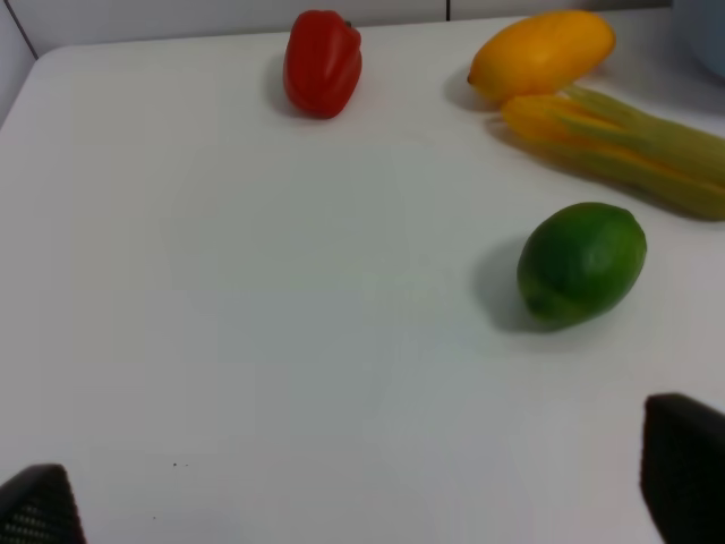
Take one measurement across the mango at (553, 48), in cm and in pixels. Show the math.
Real size ≈ 11.5 cm
Edge pixels: (474, 88), (606, 22)
Size in pixels = √((606 − 474)² + (88 − 22)²) = 148 px
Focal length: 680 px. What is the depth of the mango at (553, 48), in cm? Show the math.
Depth = focal length × real size ÷ size in pixels = 680 × 11.5 ÷ 148 = 52.8 cm
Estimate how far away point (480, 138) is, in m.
0.540
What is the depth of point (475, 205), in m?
0.496
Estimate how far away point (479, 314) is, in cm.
43.6
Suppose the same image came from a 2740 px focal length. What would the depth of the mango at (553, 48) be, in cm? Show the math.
Depth = focal length × real size ÷ size in pixels = 2740 × 11.5 ÷ 148 = 212.9 cm
